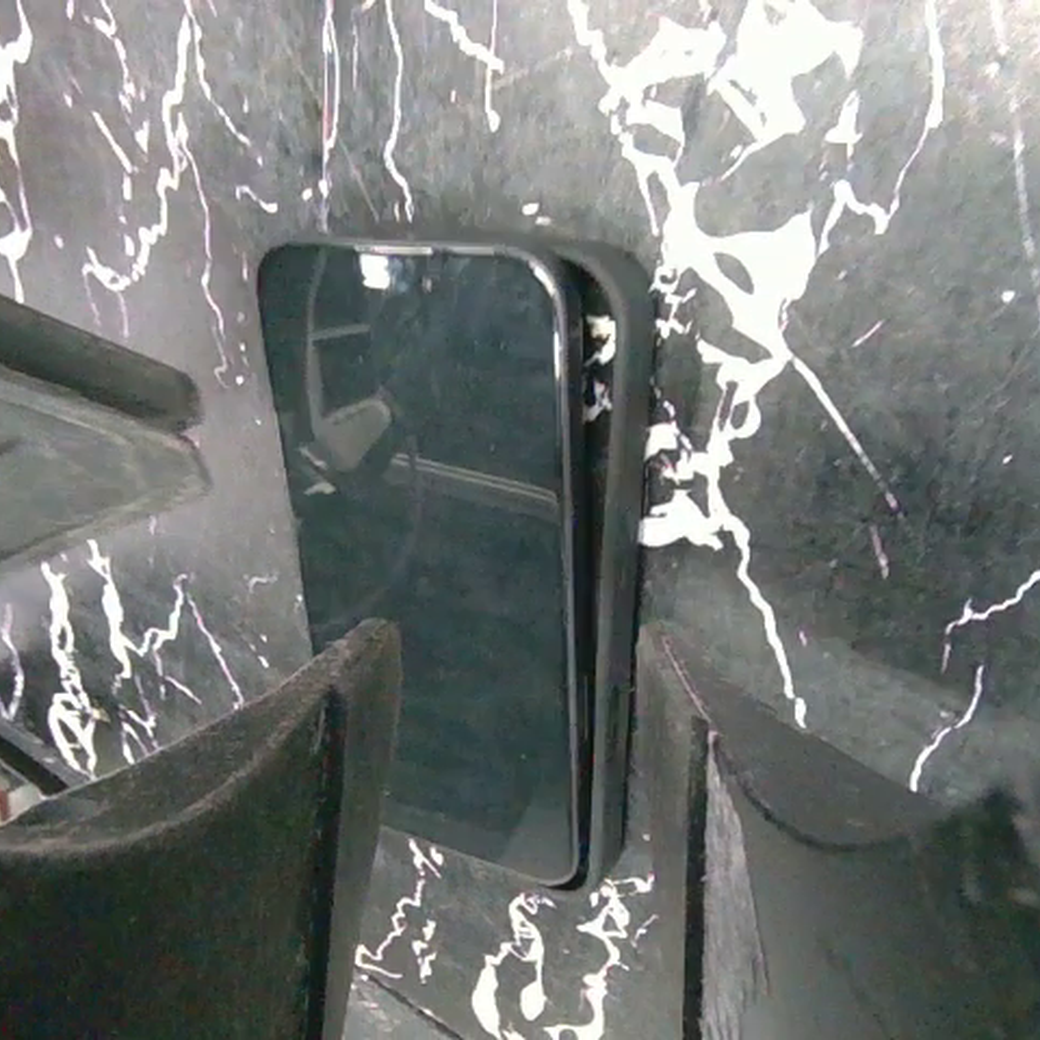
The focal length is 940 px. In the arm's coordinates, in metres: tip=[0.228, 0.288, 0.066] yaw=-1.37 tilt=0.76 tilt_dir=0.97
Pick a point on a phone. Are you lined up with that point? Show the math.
Phone: at (417, 334)
Spot straight below the gripper: (655, 547)
Error right in the picture ≈ -0.042 m
Error up in the picture ≈ 0.041 m
Picture right, in the arm's axes = (cos(yaw), sin(yaw)) = (cos(-1.37), sin(-1.37)) = (0.199, -0.980)
Picture up, in the arm's axes = (-sin(yaw), cos(yaw)) = (0.980, 0.199)
Move = error right × picture right + error up × picture up = -0.042 × (0.199, -0.980) + 0.041 × (0.980, 0.199) = (0.032, 0.049) m
Goal = tip + move = (0.228, 0.288) + (0.032, 0.049) = (0.260, 0.337) m
Length of the move = √(0.032² + 0.049²) = 0.059 m
Lined up (within 0.02 m)? 0.059 ≥ 0.02, so no
